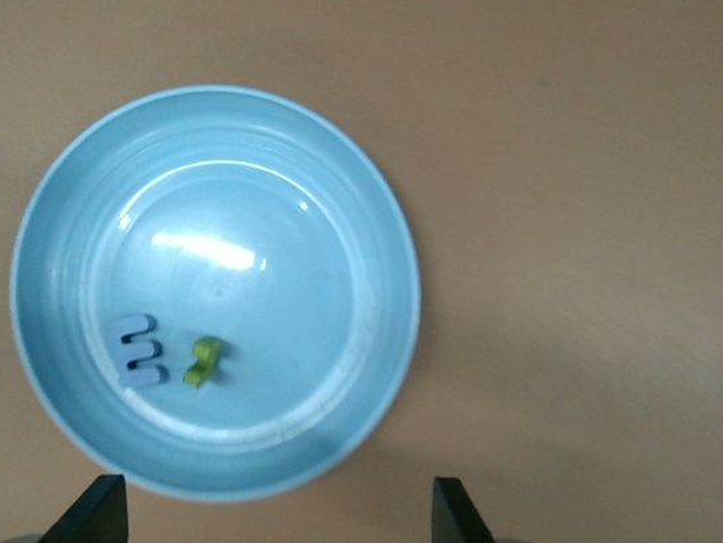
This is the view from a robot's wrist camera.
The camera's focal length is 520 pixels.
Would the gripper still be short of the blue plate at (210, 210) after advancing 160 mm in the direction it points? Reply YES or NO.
NO
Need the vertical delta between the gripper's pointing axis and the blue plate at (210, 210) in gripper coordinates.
up 103 mm
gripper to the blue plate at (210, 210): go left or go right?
left
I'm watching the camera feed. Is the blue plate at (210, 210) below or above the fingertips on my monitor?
above
